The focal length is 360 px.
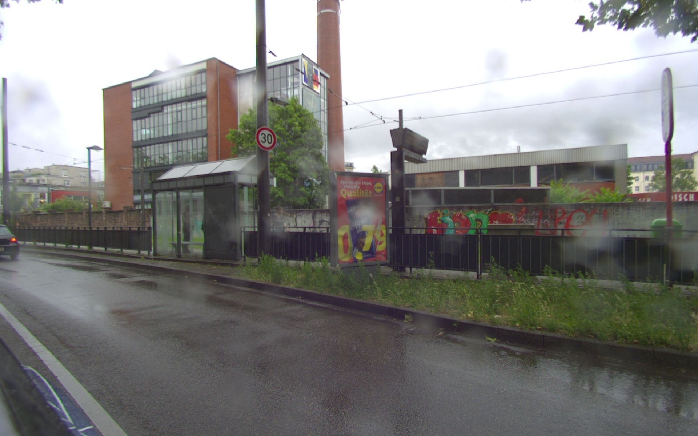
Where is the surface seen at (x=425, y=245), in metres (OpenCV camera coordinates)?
(1.73, 0.60, 7.68)

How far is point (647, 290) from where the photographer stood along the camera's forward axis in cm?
490

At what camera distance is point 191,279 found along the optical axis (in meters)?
9.74

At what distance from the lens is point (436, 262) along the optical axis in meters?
7.53

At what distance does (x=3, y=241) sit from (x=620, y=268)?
20.0 metres

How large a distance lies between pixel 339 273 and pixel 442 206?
10.1 m

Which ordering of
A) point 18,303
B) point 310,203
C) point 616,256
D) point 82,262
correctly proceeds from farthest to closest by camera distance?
point 310,203, point 82,262, point 18,303, point 616,256

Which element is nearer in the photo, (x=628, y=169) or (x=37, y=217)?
(x=628, y=169)

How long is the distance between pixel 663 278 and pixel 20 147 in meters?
31.5

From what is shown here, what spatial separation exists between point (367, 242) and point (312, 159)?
88.4 feet

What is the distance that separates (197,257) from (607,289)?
35.1 feet

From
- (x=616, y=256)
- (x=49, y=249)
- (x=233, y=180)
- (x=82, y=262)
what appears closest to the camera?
(x=616, y=256)

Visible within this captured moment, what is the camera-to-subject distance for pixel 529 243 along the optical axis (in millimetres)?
6725

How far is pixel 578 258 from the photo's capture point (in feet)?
20.9

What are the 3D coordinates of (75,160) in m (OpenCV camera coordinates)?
(-19.05, -3.88, 25.77)

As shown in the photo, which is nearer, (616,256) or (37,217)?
(616,256)

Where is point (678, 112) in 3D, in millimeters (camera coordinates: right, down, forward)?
(5182, -1578, 5618)

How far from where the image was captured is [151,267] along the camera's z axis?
11.1 meters

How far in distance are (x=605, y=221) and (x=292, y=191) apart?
22744 mm

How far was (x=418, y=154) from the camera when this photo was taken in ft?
30.1

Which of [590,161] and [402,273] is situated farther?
[590,161]

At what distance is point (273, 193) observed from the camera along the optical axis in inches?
1215

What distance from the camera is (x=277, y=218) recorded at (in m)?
11.4
